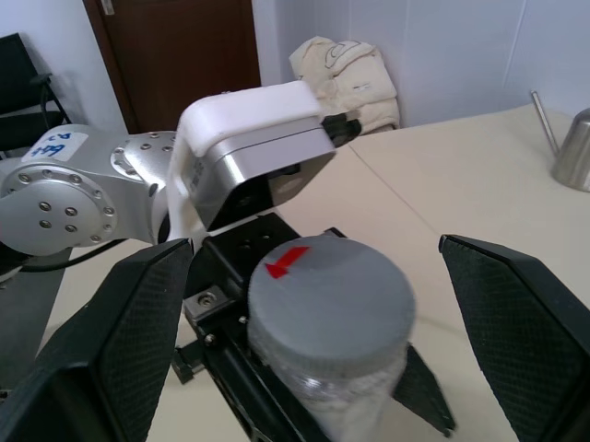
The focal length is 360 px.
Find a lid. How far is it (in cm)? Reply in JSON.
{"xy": [333, 308], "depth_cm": 10.0}
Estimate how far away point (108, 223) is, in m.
0.20
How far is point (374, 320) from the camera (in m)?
0.10
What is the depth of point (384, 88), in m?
1.03
